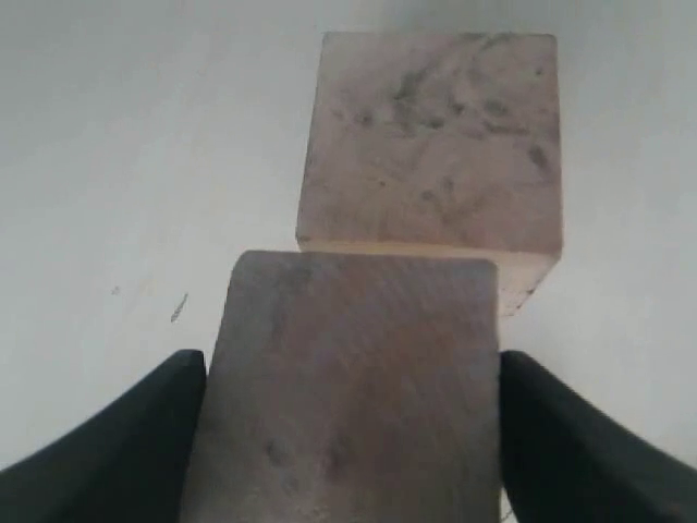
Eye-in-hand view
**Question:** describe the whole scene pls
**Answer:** Two worn, brownish-pink blocks are seen from above against a pale grey surface with a few small dark marks. The nearer block sits between two dark gripper fingers, and the other is just beyond it with dark smudges on its top.

**Question:** From where the camera is, is point 662,313 the more distant one compared to the largest cube at pixel 430,151? Return a boolean.
**Answer:** True

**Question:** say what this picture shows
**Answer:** A gripper with dark fingers holds a brownish block next to a second, similar block on a pale surface.

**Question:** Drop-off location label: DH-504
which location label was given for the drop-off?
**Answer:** The drop-off location label is DH-504.

**Question:** Estimate how far from the lens the held cube at pixel 350,381 is.
**Answer:** Maybe 4.1 inches.

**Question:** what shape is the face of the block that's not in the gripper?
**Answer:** Roughly square

